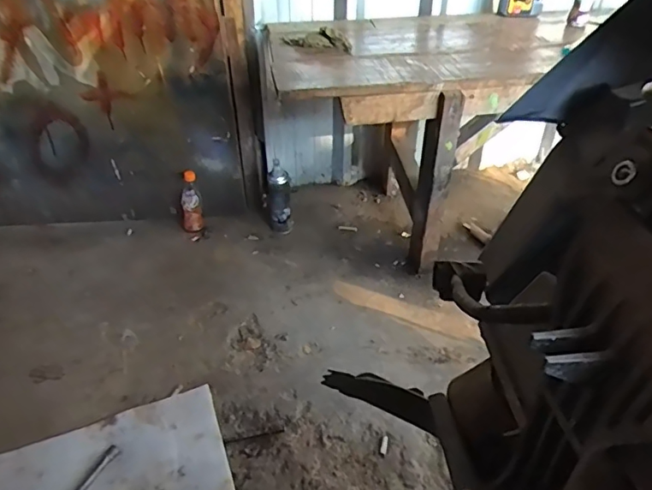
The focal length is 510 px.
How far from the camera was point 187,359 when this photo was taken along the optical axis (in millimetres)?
1260

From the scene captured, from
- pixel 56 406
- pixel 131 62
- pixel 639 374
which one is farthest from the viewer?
pixel 131 62

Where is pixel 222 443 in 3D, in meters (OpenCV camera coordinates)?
(-0.219, 0.417, 1.081)

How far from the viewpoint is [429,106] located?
1150 mm

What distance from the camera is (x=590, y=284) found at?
184 millimetres

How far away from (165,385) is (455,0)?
1313 mm

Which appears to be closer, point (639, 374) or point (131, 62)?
point (639, 374)

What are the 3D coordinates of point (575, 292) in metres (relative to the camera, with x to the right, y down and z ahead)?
(0.092, 0.018, 0.190)

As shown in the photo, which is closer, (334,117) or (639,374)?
(639,374)

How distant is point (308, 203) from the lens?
174.3 centimetres

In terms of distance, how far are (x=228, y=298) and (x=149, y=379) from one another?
1.053 feet

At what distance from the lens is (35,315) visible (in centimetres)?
146.9

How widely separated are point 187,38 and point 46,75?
0.46 metres

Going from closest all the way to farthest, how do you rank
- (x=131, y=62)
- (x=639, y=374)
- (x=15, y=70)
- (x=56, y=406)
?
1. (x=639, y=374)
2. (x=56, y=406)
3. (x=131, y=62)
4. (x=15, y=70)

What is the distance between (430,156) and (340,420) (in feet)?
2.12

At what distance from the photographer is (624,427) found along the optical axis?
0.541ft

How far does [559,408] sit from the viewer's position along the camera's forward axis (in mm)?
204

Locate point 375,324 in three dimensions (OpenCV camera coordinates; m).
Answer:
(0.128, 0.206, 1.336)

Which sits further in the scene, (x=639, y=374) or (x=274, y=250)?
(x=274, y=250)

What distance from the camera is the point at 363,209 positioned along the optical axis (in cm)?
173.5

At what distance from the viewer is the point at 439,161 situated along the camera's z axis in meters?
1.21

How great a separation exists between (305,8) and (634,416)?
4.747 feet

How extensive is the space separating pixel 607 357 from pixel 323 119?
4.785 ft
